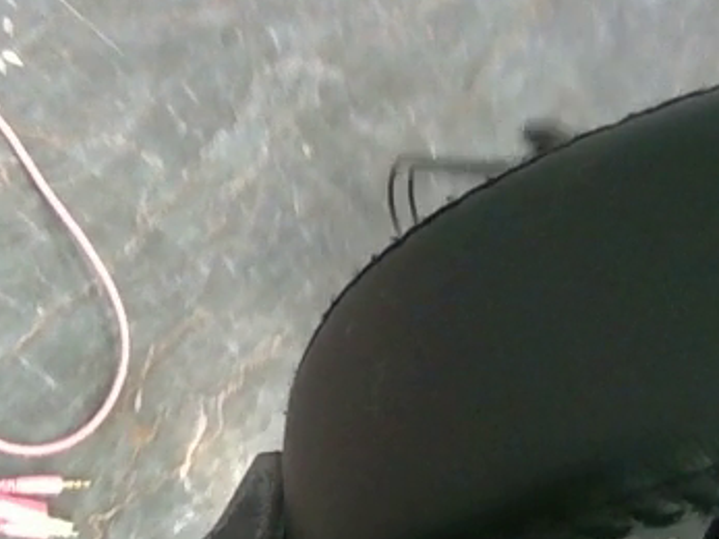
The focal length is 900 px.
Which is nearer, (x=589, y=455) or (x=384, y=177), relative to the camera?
(x=589, y=455)

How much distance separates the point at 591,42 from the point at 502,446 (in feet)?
1.913

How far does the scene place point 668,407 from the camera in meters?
0.065

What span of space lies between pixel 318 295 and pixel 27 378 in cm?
15.6

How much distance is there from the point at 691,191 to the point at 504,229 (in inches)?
0.64

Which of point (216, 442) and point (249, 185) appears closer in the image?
point (216, 442)

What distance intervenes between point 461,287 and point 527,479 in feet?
0.064

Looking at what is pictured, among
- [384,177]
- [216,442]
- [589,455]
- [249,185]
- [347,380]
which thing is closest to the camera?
[589,455]

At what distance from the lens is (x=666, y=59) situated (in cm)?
63.7

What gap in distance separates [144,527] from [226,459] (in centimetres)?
5.3

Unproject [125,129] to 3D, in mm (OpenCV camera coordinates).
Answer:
(-121, -71, 467)

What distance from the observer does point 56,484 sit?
403 millimetres

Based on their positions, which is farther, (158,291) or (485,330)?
(158,291)

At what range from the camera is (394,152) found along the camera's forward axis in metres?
0.529

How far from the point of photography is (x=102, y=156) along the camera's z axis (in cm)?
45.8

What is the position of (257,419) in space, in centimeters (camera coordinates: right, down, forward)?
(-5.2, 7.8, 45.5)

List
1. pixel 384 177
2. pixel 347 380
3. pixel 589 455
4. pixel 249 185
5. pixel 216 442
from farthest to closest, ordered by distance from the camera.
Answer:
pixel 384 177, pixel 249 185, pixel 216 442, pixel 347 380, pixel 589 455

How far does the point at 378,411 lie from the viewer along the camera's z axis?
83 mm

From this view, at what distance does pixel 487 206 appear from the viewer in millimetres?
85

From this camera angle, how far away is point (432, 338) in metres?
0.081

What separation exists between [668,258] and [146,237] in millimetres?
409

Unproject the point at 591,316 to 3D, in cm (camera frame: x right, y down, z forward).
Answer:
(1.8, 0.4, 7.2)

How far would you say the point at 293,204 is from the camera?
49.5 centimetres
